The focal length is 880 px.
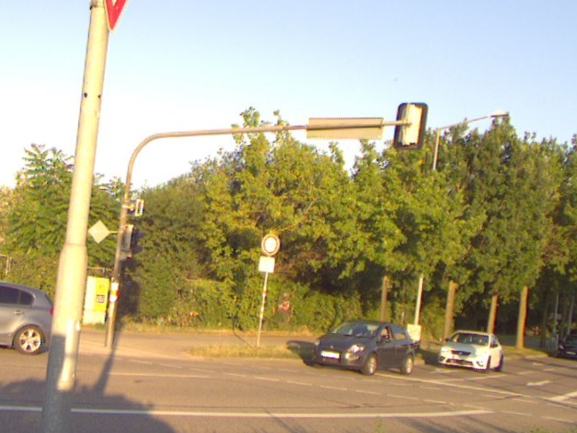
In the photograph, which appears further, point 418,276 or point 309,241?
point 418,276

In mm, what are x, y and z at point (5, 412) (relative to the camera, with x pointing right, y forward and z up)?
(-3136, 9380, -2115)

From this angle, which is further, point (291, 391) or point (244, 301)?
point (244, 301)

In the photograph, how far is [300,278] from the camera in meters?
42.3

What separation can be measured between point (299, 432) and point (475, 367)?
77.7ft

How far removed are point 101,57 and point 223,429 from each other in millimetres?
6595

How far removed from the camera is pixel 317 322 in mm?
42855

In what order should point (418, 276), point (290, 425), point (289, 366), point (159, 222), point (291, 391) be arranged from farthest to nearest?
1. point (418, 276)
2. point (159, 222)
3. point (289, 366)
4. point (291, 391)
5. point (290, 425)

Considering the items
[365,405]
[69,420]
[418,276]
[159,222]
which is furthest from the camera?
[418,276]

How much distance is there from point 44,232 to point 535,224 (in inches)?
1225

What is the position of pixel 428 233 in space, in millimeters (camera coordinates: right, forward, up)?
(4946, 34047, -675)

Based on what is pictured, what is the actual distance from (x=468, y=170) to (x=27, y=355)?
2996 cm

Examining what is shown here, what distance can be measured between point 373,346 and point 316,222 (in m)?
10.2

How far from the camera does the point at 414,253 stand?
36698mm

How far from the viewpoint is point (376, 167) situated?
116 feet

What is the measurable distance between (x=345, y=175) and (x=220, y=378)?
58.4 feet

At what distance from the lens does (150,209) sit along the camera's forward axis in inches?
1263

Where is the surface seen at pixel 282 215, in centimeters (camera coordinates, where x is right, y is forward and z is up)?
(-27, 3331, 3)

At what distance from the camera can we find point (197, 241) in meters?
37.6

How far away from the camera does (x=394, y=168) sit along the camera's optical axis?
36121mm

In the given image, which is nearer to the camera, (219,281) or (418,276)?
(219,281)

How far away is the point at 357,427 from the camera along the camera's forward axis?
41.4ft

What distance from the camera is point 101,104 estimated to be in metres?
4.81
